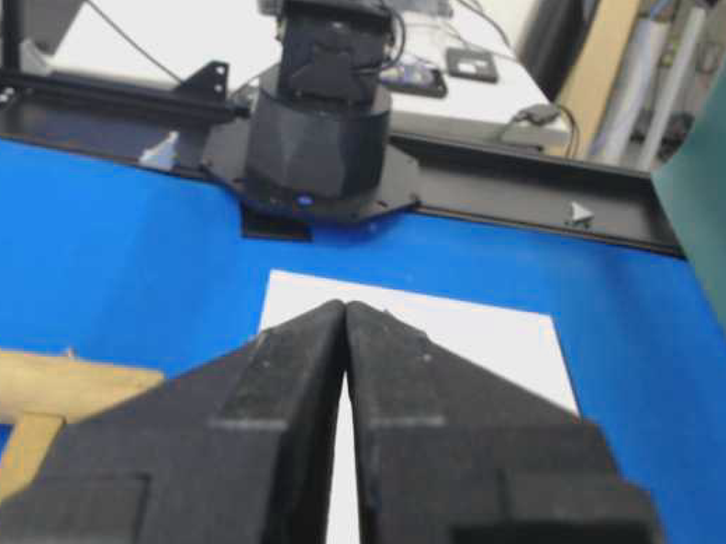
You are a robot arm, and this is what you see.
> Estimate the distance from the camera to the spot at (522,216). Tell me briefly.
Estimated at 32.9 inches.
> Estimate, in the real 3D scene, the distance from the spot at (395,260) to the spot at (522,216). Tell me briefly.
I get 6.7 inches.
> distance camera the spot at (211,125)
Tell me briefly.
35.3 inches, roughly.
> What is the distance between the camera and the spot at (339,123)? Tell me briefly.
Roughly 28.3 inches from the viewpoint.
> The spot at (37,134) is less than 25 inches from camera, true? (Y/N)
N
